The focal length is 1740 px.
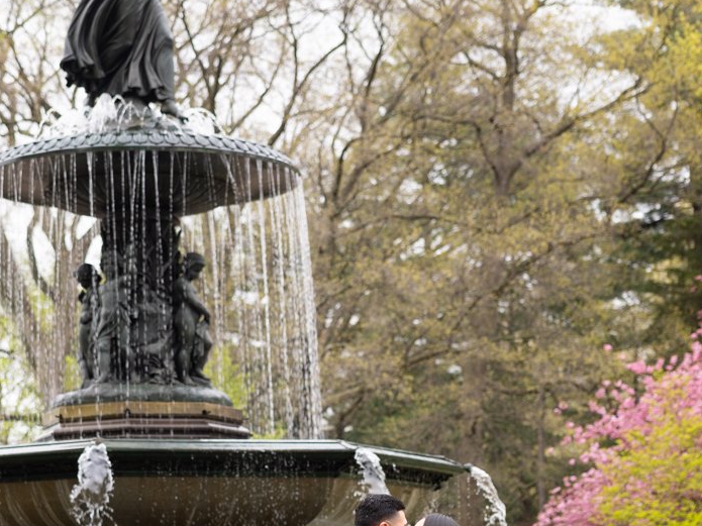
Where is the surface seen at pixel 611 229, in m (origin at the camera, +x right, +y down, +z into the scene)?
(5.30, -0.67, 35.92)

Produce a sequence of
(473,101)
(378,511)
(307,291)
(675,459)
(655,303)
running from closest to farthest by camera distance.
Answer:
(378,511) → (307,291) → (675,459) → (473,101) → (655,303)

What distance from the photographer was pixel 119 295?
12625mm

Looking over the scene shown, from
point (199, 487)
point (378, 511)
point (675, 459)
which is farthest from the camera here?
point (675, 459)

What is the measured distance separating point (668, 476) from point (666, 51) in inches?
427

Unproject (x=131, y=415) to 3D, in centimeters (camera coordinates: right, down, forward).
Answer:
(-153, 106, 1206)

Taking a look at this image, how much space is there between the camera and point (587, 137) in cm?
3991

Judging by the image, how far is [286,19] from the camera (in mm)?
32959

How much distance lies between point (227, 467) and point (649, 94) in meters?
27.8

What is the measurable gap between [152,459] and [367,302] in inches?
905

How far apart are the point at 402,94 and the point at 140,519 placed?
23.9 meters

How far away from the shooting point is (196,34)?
31.8 meters

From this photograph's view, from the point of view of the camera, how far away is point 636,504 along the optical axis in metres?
29.6

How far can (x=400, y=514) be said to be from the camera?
6661 mm

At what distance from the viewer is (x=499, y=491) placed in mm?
40886

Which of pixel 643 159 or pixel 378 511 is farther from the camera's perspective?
pixel 643 159

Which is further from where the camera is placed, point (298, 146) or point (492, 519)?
point (298, 146)

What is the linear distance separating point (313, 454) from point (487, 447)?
103 ft

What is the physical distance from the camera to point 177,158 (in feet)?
40.8

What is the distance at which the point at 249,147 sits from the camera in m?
12.7

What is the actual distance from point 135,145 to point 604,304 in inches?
1217

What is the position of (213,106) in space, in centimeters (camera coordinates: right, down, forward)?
(-256, -291, 3246)

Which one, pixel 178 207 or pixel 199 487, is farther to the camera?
pixel 178 207
